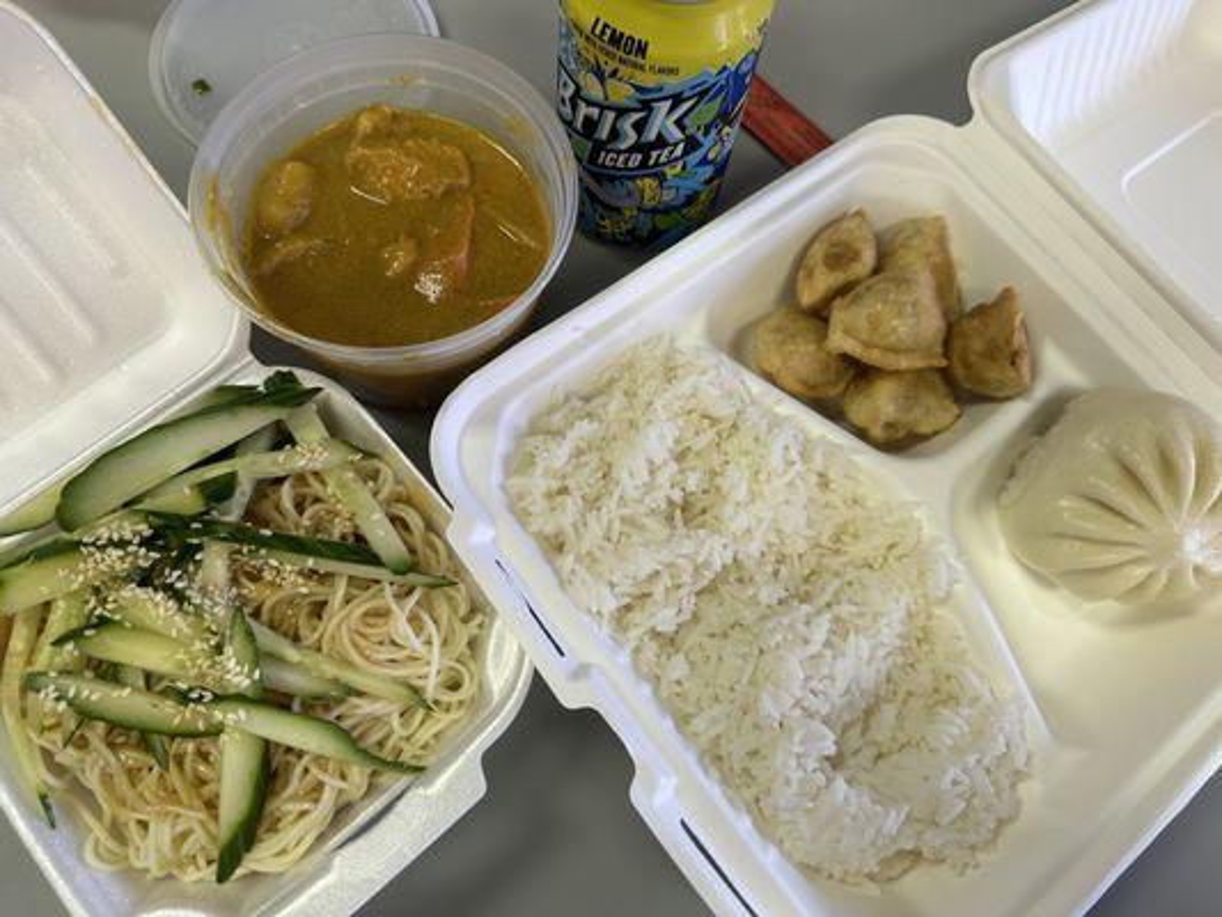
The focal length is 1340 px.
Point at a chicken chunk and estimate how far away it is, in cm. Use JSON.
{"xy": [406, 170], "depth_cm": 40.7}
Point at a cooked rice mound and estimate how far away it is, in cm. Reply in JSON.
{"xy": [778, 613], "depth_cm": 38.5}
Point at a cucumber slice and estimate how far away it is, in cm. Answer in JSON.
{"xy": [296, 549], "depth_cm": 38.1}
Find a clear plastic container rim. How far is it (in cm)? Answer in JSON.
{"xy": [340, 63], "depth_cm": 41.7}
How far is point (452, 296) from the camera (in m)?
0.40
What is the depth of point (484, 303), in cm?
40.2
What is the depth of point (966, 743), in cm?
37.5
